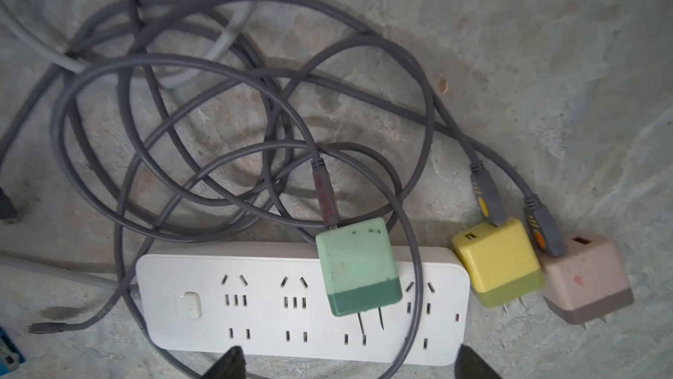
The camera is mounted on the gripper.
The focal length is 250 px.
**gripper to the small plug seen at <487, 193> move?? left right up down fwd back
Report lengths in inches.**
In gripper coordinates, the offset from the fingertips to the small plug seen at <487, 193> is 4 inches to the right, 1 inch up and 3 inches forward.

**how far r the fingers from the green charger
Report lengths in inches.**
Distance from the claw tips to the green charger is estimated at 2 inches.

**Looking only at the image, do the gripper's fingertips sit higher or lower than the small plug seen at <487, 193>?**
The gripper's fingertips are lower in the image.

